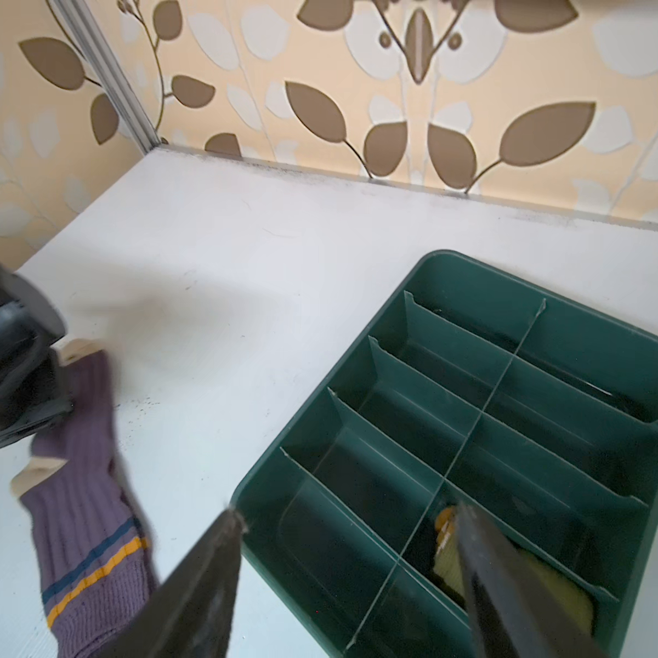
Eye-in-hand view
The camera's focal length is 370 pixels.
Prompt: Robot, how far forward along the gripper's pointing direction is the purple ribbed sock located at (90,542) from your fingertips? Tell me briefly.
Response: Something like 15.5 cm.

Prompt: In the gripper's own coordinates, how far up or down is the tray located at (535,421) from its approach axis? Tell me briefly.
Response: Move 15.3 cm down.

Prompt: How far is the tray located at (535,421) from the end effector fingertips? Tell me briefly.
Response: My estimate: 32.0 cm.

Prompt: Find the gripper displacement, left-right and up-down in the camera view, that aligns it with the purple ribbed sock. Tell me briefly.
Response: Adjust 23.3 cm left and 23.2 cm down.

